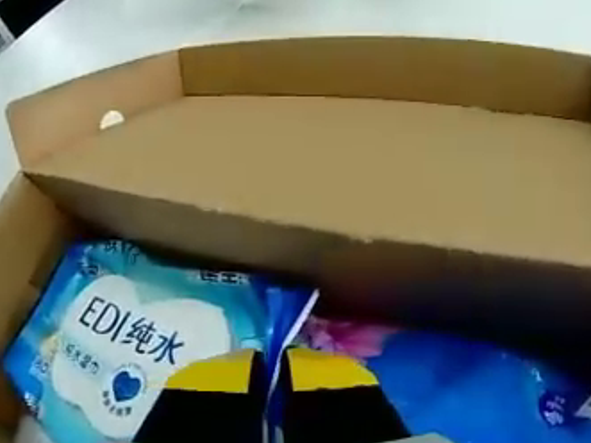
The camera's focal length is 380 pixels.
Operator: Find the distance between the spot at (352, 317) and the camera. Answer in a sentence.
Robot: The depth of the spot at (352, 317) is 13.1 cm.
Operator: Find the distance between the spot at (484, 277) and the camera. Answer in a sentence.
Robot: The depth of the spot at (484, 277) is 8.6 cm.
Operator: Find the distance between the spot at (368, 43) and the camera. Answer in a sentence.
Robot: The depth of the spot at (368, 43) is 20.6 cm.
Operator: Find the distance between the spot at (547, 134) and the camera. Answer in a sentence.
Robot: The depth of the spot at (547, 134) is 14.8 cm.
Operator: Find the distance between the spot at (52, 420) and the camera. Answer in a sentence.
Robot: The depth of the spot at (52, 420) is 13.7 cm.
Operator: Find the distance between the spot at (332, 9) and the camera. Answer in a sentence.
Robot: The depth of the spot at (332, 9) is 33.3 cm.
